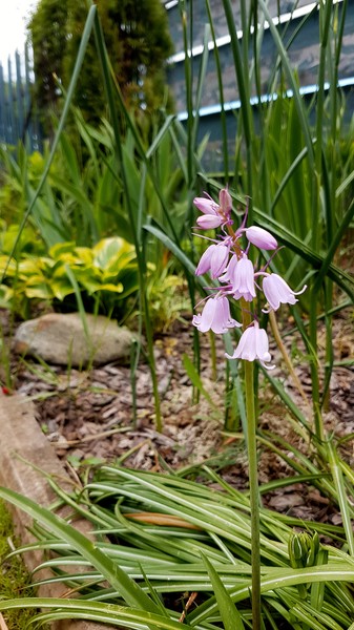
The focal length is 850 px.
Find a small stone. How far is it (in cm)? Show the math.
Location: (74, 339)
Edge pixels: (15, 336), (131, 342)
Span in the image = √((131 − 15)² + (342 − 336)²) = 116 px
Physical span ≈ 15.4 cm
Depth = focal length × physical span / span in the image = 850 × 15.4 / 116 = 112.8 cm
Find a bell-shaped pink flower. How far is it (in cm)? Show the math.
Location: (253, 347)
Edge pixels: (249, 327), (267, 369)
Span in the image = √((267 − 249)² + (369 − 327)²) = 46 px
Physical span ≈ 2.3 cm
Depth = focal length × physical span / span in the image = 850 × 2.3 / 46 = 42.5 cm
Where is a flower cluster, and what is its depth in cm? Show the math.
Location: (237, 277)
Edge pixels: (221, 191), (267, 368)
Span in the image = √((267 − 221)² + (368 − 191)²) = 183 px
Physical span ≈ 9.1 cm
Depth = focal length × physical span / span in the image = 850 × 9.1 / 183 = 42.3 cm
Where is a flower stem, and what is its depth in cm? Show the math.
Location: (252, 483)
Edge pixels: (243, 300), (258, 628)
Span in the image = √((258 − 243)² + (628 − 300)²) = 328 px
Physical span ≈ 17.4 cm
Depth = focal length × physical span / span in the image = 850 × 17.4 / 328 = 45.1 cm
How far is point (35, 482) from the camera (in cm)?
75.7
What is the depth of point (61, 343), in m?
1.118
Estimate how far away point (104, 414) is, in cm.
96.0
